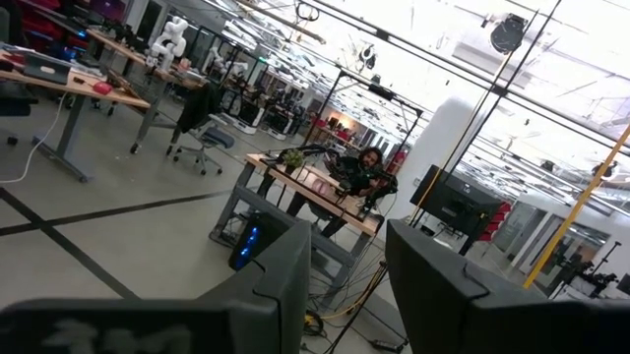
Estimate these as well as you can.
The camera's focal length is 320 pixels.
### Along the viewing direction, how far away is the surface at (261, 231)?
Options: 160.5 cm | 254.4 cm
254.4 cm

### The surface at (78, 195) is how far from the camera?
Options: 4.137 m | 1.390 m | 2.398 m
2.398 m

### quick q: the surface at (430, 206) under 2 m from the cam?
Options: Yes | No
No

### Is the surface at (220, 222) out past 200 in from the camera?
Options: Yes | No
No

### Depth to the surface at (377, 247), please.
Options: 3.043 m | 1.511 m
3.043 m

